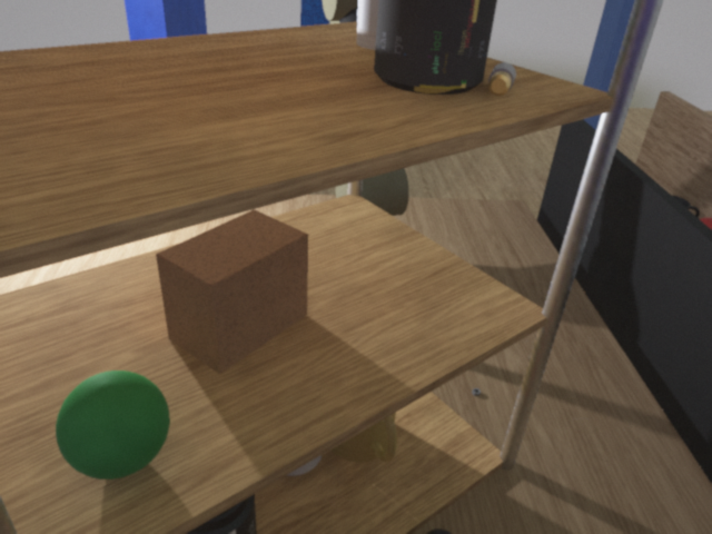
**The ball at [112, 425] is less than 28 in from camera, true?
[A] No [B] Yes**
B

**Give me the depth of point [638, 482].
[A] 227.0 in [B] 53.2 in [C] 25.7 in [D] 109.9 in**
C

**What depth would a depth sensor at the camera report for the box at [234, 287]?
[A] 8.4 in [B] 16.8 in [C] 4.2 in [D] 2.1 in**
B

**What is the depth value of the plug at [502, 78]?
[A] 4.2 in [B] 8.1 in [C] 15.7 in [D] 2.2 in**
C

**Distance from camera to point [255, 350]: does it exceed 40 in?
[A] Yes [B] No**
B

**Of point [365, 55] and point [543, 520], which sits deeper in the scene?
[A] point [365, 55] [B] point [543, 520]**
B

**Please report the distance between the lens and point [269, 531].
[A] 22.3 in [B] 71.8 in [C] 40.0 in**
A

